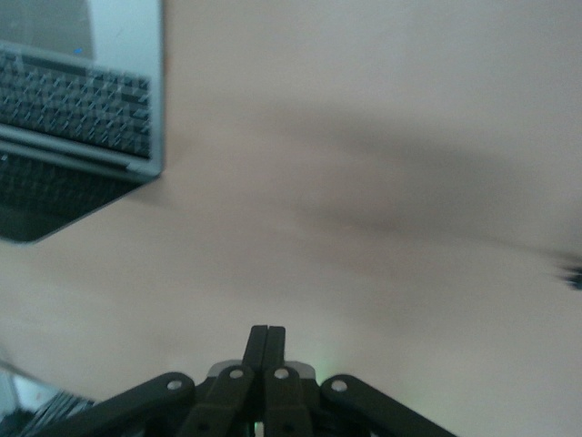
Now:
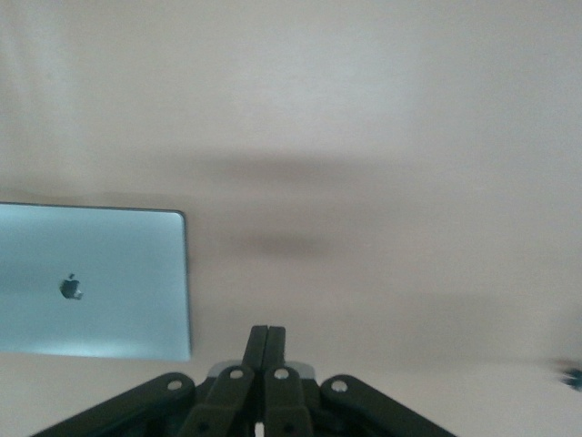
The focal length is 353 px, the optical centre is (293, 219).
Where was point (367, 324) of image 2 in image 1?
[351, 166]
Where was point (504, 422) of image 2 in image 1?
[482, 311]
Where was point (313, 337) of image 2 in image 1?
[289, 171]
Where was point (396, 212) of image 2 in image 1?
[409, 21]
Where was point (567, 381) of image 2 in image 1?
[571, 278]
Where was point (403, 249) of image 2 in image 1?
[408, 76]
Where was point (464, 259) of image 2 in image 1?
[482, 101]
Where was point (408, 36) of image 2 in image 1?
out of view
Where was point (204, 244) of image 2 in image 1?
[181, 37]
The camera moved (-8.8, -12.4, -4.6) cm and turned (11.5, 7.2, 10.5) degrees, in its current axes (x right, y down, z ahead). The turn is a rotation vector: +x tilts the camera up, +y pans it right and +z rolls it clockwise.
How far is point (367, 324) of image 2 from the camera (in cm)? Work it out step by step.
In image 1: (351, 166)
Lens distortion: small
Without the rotation = (351, 166) rotated by (-11.5, -7.2, -10.5) degrees = (302, 232)
Disparity in y = 232 − 324 = -92 px
Pixels from centre = 232 − 219 = 13 px
Depth = (focal length × move down − pixels from centre × move ahead) / disparity = (353 × (-12.4) − 13 × (-4.6)) / (-92) = (-4377.2 − (-59.8)) / (-92) = -4317.4 / (-92) = 46.9 cm
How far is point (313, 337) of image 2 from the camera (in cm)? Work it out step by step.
In image 1: (289, 171)
Lens distortion: small
Without the rotation = (289, 171) rotated by (-11.5, -7.2, -10.5) degrees = (242, 247)
Disparity in y = 247 − 337 = -90 px
Pixels from centre = 247 − 219 = 28 px
Depth = (focal length × move down − pixels from centre × move ahead) / disparity = (353 × (-12.4) − 28 × (-4.6)) / (-90) = (-4377.2 − (-128.8)) / (-90) = -4248.4 / (-90) = 47.2 cm
